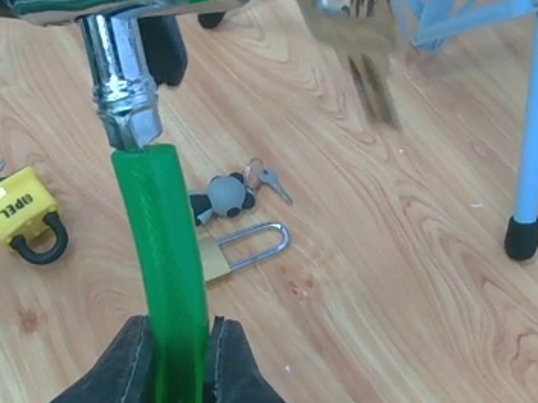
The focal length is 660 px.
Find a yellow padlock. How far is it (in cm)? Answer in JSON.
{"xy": [16, 206], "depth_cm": 41.9}
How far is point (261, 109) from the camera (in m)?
0.488
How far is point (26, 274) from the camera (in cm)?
42.5
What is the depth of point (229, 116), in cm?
48.6
